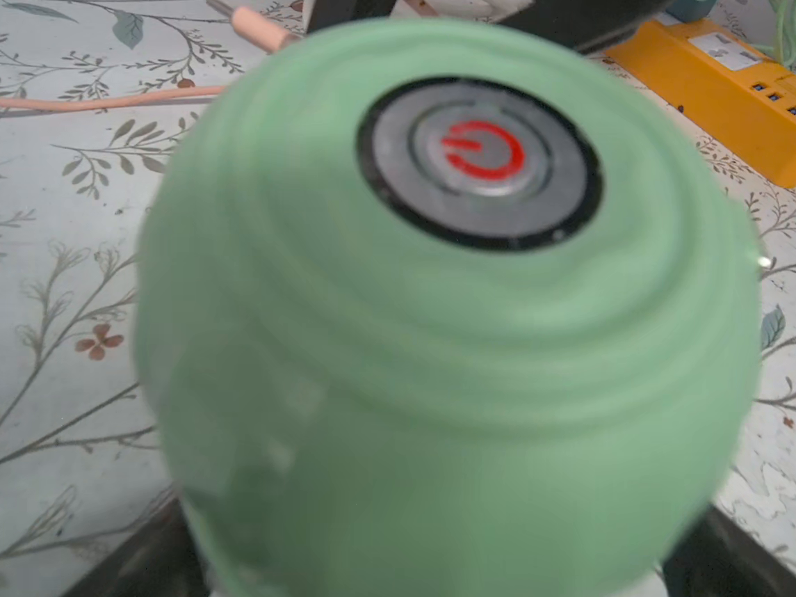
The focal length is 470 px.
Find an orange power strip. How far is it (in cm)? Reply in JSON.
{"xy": [736, 92], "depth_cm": 25.1}
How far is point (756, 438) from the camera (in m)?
0.155
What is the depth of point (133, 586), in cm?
6.7
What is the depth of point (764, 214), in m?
0.227
